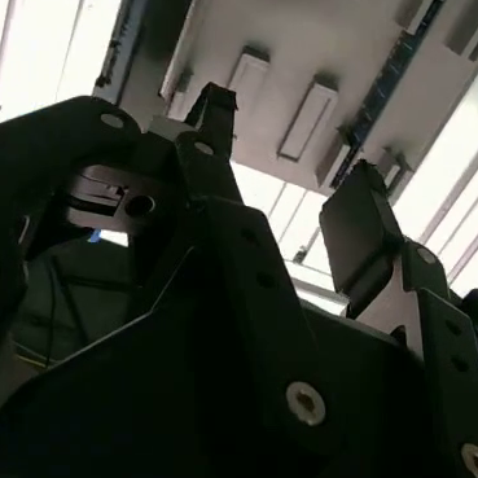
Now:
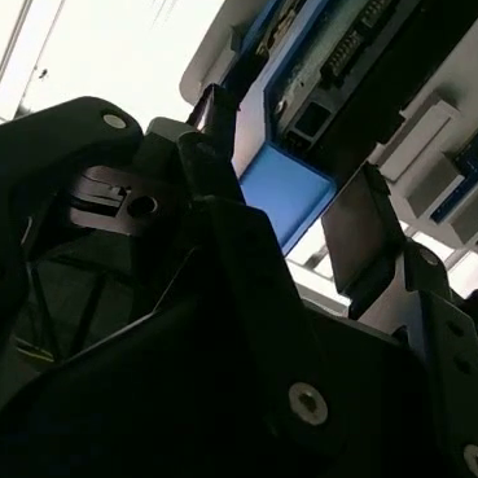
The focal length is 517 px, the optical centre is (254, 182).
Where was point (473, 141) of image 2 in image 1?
[358, 116]
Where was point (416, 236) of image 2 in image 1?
hidden
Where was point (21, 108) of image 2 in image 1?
out of view
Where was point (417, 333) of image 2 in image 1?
on the gripper
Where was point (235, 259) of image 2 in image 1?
on the gripper
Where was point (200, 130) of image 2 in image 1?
on the gripper
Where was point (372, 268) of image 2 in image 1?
on the gripper
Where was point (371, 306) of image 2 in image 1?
on the gripper
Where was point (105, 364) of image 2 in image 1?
on the gripper
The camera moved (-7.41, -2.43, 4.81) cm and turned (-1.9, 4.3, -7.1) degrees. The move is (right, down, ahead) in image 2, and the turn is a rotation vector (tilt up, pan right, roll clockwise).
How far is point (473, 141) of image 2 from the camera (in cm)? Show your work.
Match in image 1: (358, 116)
Lens distortion: small
Corrected for the turn = (358, 116) rotated by (1.9, -4.3, 7.1) degrees = (327, 110)
Parallax in x = 327 - 473 = -146 px
Pixels from centre = 327 - 254 = 73 px
Depth = (focal length × move right - pixels from centre × move ahead) / parallax = (517 × (-7.41) - 73 × 4.81) / (-146) = (-3830.97 - 351.13) / (-146) = -4182.1 / (-146) = 28.6 cm
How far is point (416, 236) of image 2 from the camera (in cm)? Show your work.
Match in image 1: hidden, so can't triangulate
Depth ≈ 33.3 cm
